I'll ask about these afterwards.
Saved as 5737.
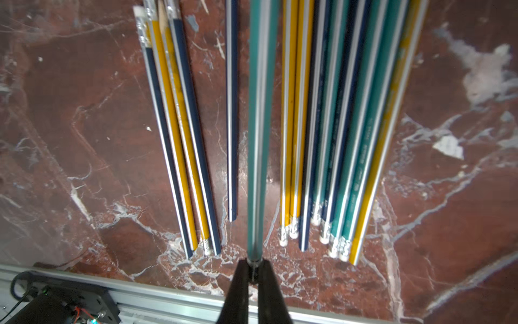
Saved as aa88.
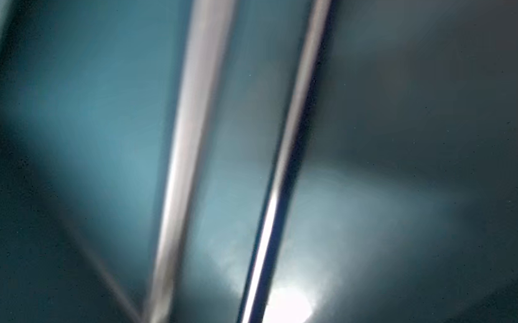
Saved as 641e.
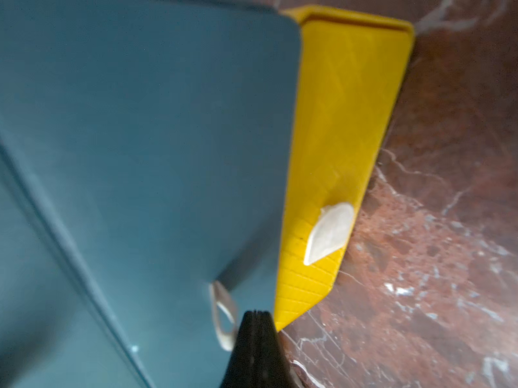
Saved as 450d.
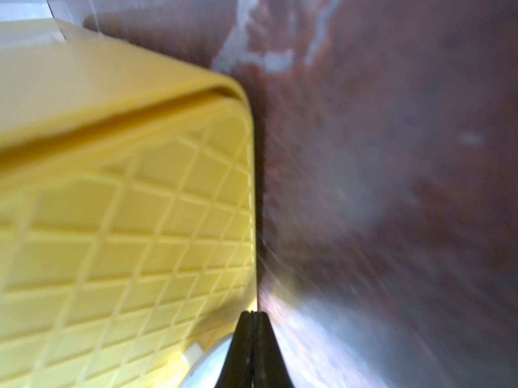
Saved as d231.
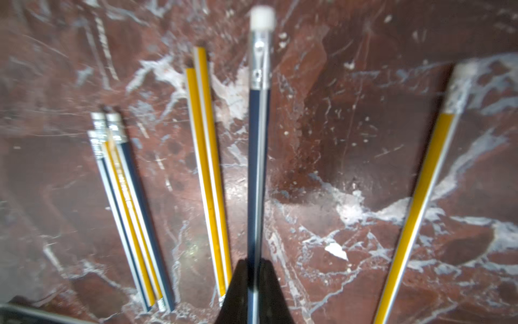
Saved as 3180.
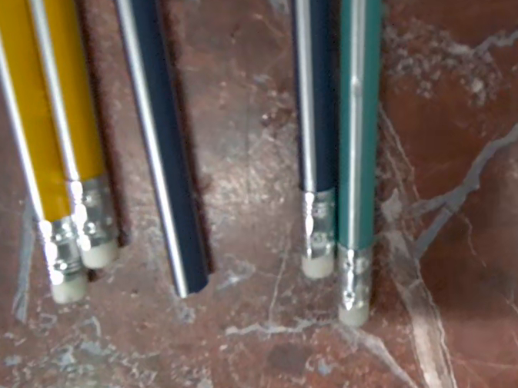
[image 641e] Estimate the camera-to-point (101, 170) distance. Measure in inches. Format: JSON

{"estimate_in": 2.0}

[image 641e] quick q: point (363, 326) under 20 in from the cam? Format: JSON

{"estimate": true}

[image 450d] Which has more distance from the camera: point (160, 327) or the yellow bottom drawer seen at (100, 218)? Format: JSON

{"estimate": "point (160, 327)"}

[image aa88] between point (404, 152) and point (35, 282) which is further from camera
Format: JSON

{"estimate": "point (35, 282)"}

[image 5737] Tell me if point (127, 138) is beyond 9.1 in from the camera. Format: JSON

{"estimate": false}

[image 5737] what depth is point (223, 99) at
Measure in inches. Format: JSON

{"estimate_in": 4.7}

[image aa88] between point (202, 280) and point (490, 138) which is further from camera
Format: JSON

{"estimate": "point (202, 280)"}

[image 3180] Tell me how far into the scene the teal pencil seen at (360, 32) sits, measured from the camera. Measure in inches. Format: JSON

{"estimate_in": 3.6}

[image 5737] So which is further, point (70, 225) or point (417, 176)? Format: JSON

{"estimate": "point (70, 225)"}

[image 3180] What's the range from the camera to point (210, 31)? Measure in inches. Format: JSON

{"estimate_in": 4.1}

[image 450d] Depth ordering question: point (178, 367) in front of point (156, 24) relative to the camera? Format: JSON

{"estimate": false}

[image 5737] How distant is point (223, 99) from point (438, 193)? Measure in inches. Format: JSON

{"estimate_in": 5.7}

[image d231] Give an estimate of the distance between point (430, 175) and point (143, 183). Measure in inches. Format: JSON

{"estimate_in": 7.3}

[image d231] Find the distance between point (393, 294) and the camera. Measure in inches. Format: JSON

{"estimate_in": 4.8}

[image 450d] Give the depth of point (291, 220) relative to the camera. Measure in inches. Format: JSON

{"estimate_in": 2.5}

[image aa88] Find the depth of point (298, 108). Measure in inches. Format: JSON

{"estimate_in": 5.0}

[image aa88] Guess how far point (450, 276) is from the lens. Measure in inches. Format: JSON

{"estimate_in": 5.0}

